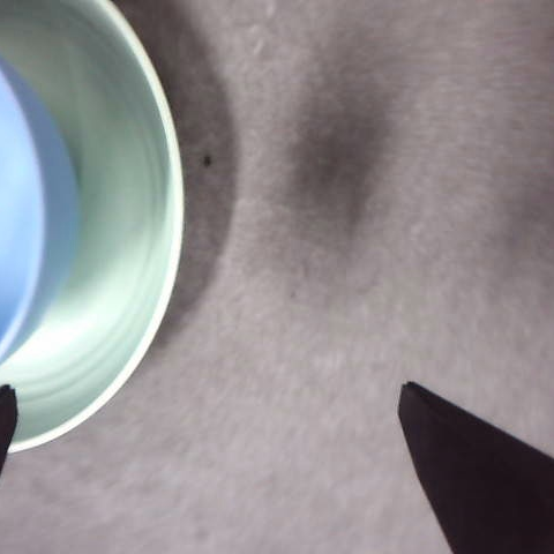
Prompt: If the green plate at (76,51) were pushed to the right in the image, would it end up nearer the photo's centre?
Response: yes

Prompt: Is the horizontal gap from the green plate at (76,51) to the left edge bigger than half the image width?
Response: no

